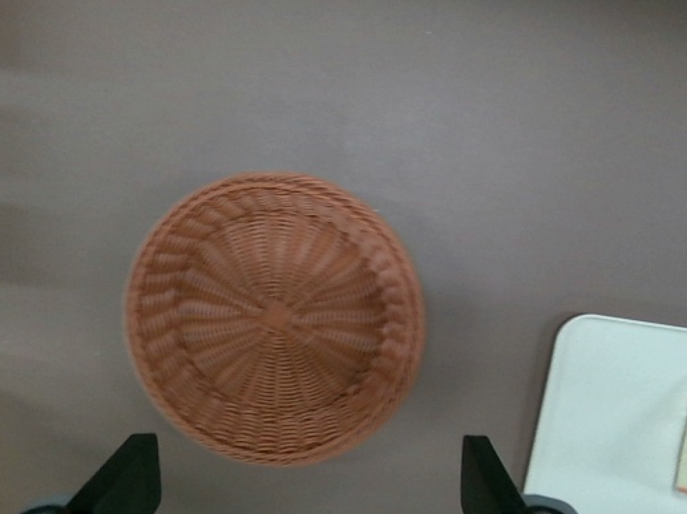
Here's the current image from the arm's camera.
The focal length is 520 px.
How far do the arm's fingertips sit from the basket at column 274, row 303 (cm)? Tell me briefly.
It's 38.4 cm.
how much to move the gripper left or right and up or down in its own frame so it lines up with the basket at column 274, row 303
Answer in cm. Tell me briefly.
It's 6.8 cm left and 3.8 cm down.
